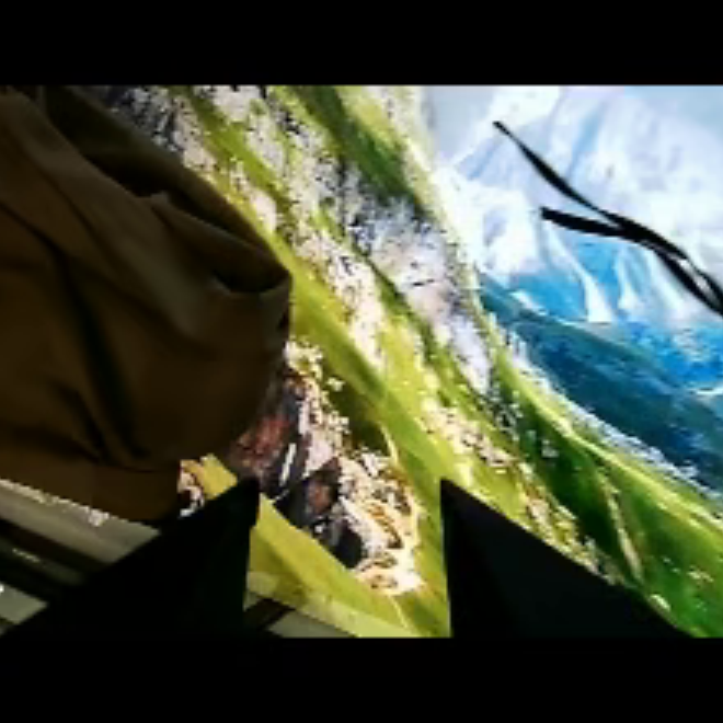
Kindly provide the distance between the surface at (507,540) and the surface at (642,468).
[A] 0.593 metres [B] 0.383 metres [C] 0.917 metres [D] 1.418 metres
[B] 0.383 metres
Quick one: the surface at (507,540) or the surface at (642,468), which is farther out from the camera?
[A] the surface at (642,468) [B] the surface at (507,540)
[A] the surface at (642,468)
i need the depth for the surface at (415,202)
[A] 0.526 metres [B] 0.325 metres
[A] 0.526 metres
Identify whichever of the surface at (622,619) and the surface at (415,576) lies farther from the camera.
[A] the surface at (622,619) [B] the surface at (415,576)
[B] the surface at (415,576)
For this image, determine the depth of the surface at (307,205).
[A] 0.089 metres [B] 0.162 metres [C] 0.295 metres [D] 0.539 metres
[D] 0.539 metres
Estimate how far the surface at (415,202) lies from the surface at (415,576) in the physical scene.
[A] 0.437 metres [B] 0.255 metres [C] 0.149 metres
[B] 0.255 metres
Find the distance between the surface at (405,126) and the surface at (307,205).
[A] 0.061 metres [B] 0.086 metres [C] 0.043 metres
[B] 0.086 metres
Depth to the surface at (405,126), please.
[A] 0.313 metres [B] 0.905 metres [C] 0.532 metres [D] 0.184 metres
[C] 0.532 metres
